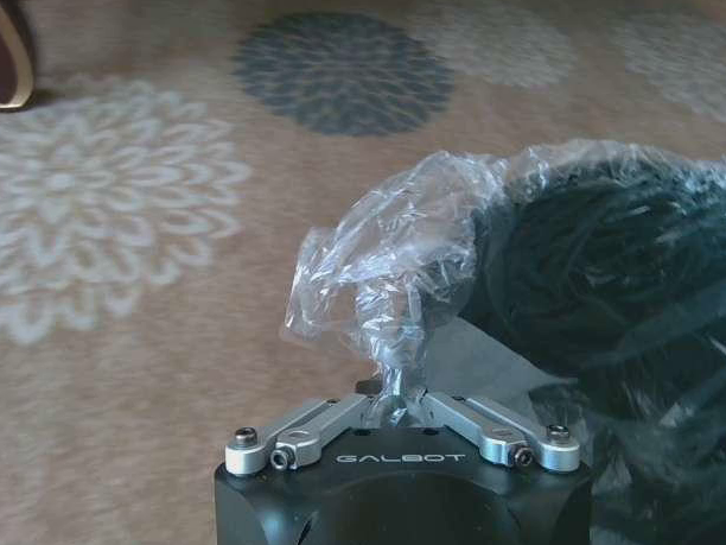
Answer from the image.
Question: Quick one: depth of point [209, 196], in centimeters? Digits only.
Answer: 59.4

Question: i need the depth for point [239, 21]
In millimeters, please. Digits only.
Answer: 841

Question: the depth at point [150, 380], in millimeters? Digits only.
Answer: 447

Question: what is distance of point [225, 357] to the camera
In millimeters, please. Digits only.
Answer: 472

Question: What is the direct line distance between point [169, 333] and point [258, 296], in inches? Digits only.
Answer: 3.9

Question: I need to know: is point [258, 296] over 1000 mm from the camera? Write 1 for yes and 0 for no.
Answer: 0

